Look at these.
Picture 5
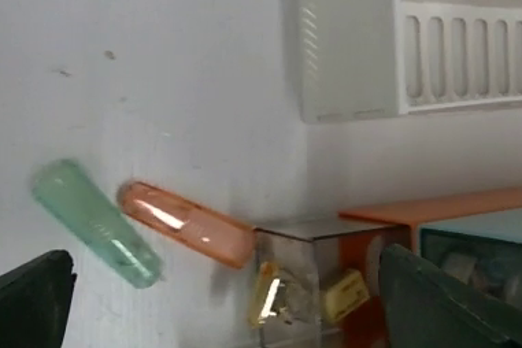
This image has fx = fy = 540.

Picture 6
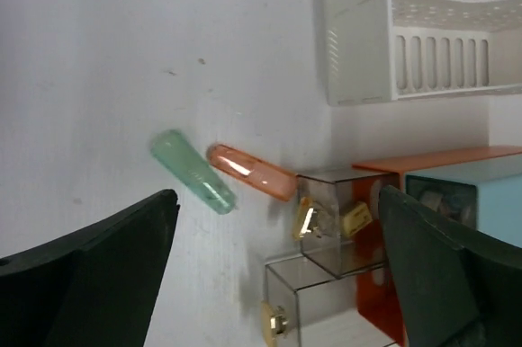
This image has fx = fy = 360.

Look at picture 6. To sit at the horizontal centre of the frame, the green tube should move right.
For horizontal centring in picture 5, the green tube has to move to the right.
